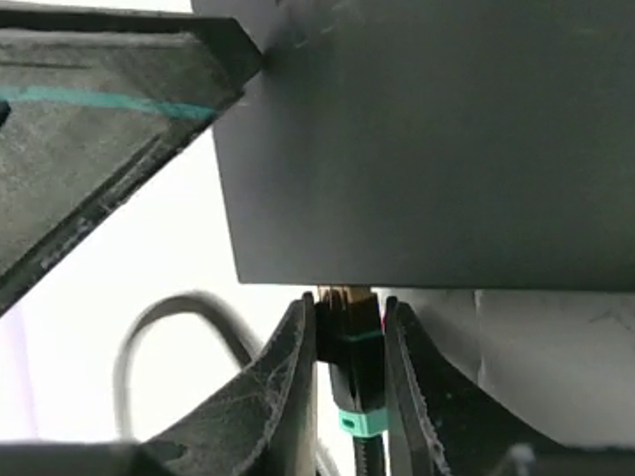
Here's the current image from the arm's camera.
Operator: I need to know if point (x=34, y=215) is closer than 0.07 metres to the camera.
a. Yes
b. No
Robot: b
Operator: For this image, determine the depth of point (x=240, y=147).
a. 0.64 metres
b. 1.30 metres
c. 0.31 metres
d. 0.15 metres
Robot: d
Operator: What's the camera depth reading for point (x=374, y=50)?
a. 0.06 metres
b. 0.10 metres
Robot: b
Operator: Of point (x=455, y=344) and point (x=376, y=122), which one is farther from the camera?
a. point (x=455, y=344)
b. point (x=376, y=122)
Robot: a
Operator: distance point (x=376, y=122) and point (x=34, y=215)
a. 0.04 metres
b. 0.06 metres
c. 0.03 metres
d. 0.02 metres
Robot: b
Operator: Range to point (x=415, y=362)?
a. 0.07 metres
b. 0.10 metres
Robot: b
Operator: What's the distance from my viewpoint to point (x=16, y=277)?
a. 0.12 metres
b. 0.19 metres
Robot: a
